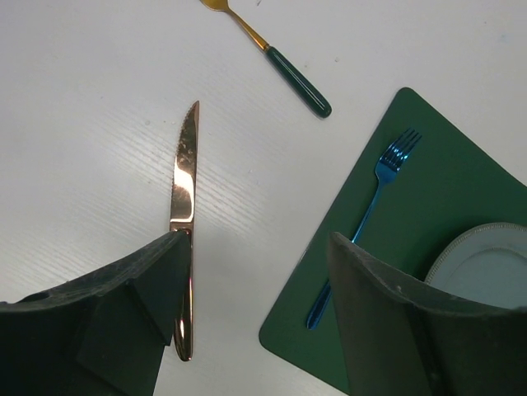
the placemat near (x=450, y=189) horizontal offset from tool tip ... Right 20.1 cm.
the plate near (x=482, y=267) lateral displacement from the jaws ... Right 23.3 cm.
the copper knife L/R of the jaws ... Left.
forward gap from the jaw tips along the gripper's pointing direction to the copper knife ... 10.1 cm.
